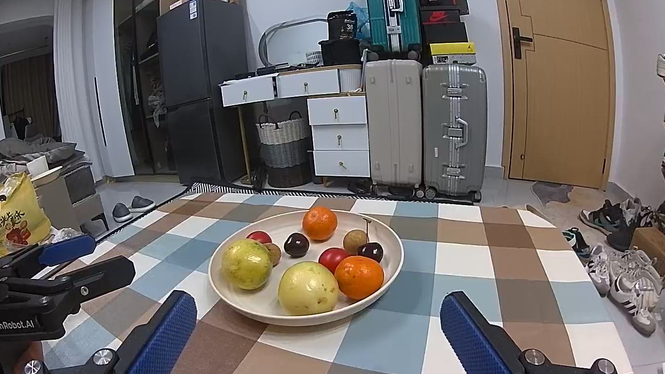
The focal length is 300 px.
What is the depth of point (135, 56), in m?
2.021
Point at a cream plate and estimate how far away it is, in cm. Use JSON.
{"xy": [260, 304], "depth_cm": 26.1}
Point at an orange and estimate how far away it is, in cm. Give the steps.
Pixel: (359, 276)
Edges: (338, 284), (381, 267)
Span in pixels = sqrt((381 - 338)^2 + (284 - 267)^2) = 46 px
Actual span: about 3.8 cm
Distance = focal length * actual span / span in pixels = 300 * 3.8 / 46 = 24.8 cm
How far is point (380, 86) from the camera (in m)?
1.437
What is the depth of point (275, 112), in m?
2.205
